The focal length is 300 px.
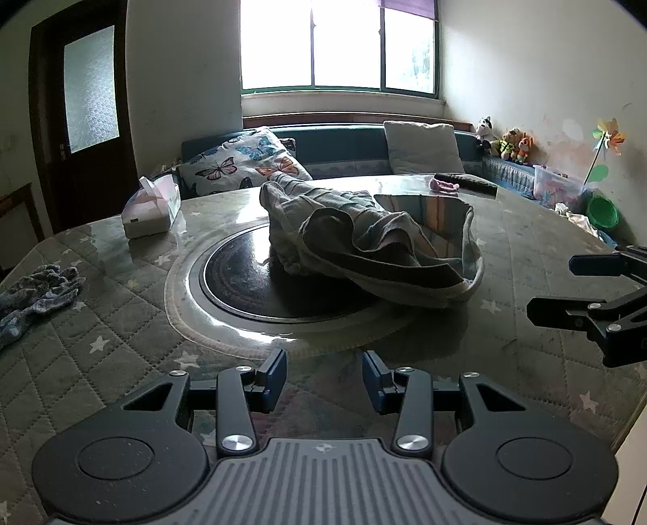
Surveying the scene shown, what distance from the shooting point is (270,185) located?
13.94 inches

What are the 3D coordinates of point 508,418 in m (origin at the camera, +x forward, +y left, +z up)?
(0.063, -0.049, -0.036)

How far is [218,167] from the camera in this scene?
4.859ft

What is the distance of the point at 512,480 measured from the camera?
1.65 inches

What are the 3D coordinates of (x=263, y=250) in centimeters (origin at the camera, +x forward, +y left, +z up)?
(38.6, 8.0, 4.5)

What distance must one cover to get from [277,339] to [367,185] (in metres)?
0.49

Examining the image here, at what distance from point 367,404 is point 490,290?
7.99 inches

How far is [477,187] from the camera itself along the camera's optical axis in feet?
2.13

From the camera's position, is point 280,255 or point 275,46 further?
point 275,46

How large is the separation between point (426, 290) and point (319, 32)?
9.903ft

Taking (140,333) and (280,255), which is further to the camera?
(280,255)

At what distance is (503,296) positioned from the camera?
0.950 ft

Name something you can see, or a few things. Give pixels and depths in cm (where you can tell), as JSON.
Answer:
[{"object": "quilted table cover", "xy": [121, 343], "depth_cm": 23.7}, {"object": "dark round inset", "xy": [247, 279], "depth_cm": 32.9}, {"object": "mottled gloves", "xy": [37, 291]}, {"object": "tissue box", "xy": [152, 212], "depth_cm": 42.8}]

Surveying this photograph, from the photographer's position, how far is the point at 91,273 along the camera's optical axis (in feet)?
1.15

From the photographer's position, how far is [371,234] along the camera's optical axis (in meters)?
0.28

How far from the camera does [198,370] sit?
0.21 metres

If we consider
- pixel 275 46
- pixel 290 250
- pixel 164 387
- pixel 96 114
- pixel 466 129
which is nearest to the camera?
pixel 164 387

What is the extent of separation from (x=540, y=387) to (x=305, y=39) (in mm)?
3066
